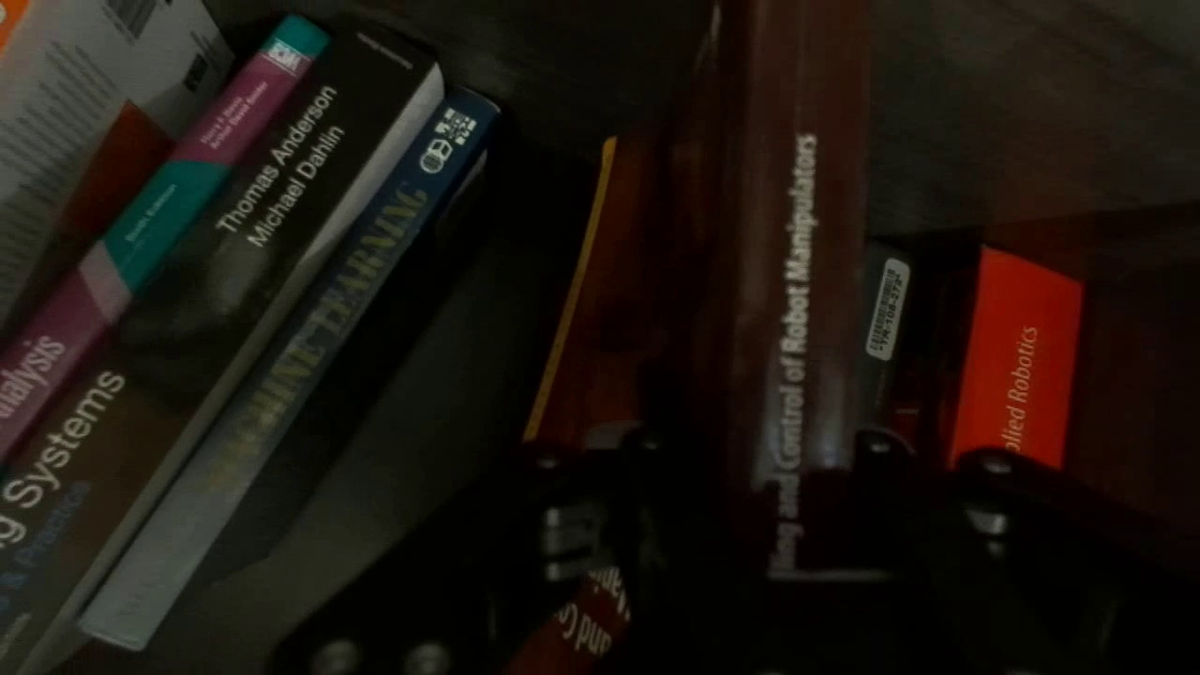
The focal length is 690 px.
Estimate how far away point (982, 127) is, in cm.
21.4
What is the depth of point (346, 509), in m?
0.389
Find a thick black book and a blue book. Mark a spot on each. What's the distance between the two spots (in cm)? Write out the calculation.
Thick black book: at (106, 451), depth ≈ 20.8 cm
Blue book: at (127, 610), depth ≈ 21.6 cm
Difference across the image ≈ 5.2 cm
Depth difference = 21.6 - 20.8 = 0.8 cm
Straight-line distance = √(difference across the image² + depth difference²) = √(5.2² + 0.8²) = 5.3 cm
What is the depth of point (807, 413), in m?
0.114
